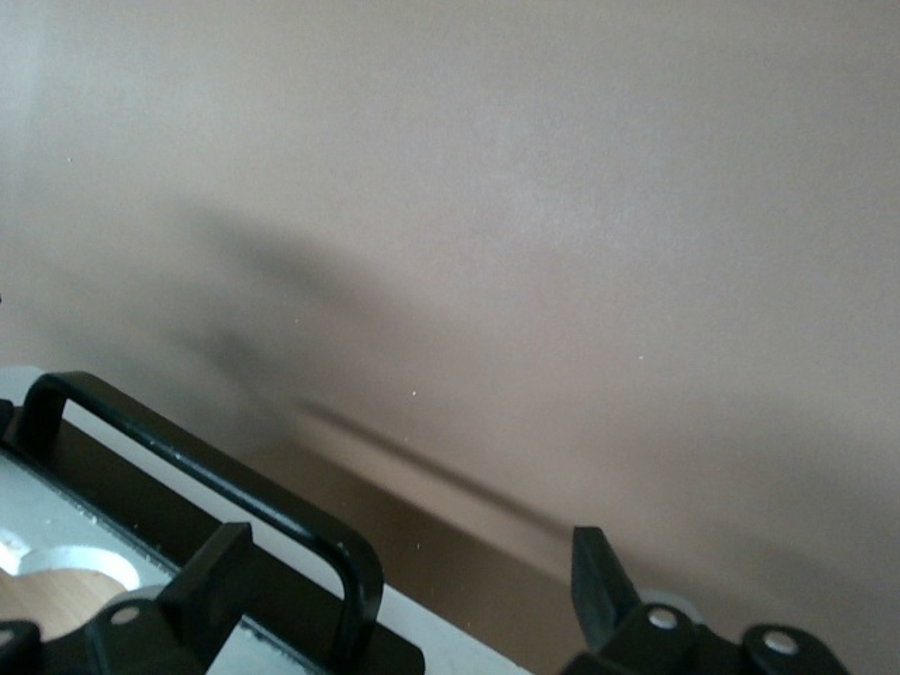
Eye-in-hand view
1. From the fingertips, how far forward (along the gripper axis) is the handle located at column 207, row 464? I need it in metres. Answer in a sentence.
Projected onto the approach axis, the distance from the fingertips to the handle located at column 207, row 464 comes to 0.019 metres.
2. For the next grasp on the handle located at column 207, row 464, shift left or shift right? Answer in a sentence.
Horizontally, the handle located at column 207, row 464 is offset from the gripper to the left.
